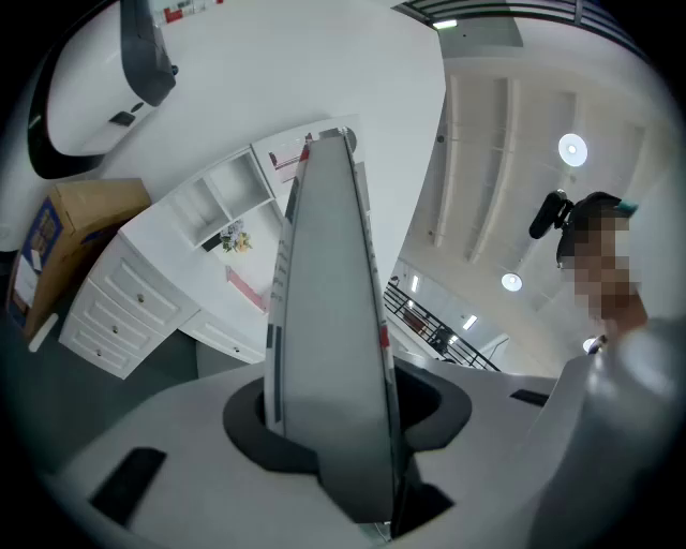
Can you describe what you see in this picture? A fisheye view shows a long, pale, flat-sided object in the middle between dark gripper parts, with white furniture and flowers behind it, and a person on the right under a high ceiling with round lights.
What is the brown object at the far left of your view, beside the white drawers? A box
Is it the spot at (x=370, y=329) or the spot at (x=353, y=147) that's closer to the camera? spot at (x=370, y=329)
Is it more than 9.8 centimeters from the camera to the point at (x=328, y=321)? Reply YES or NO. NO
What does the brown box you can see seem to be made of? Cardboard
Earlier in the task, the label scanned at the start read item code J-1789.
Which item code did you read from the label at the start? J-1789
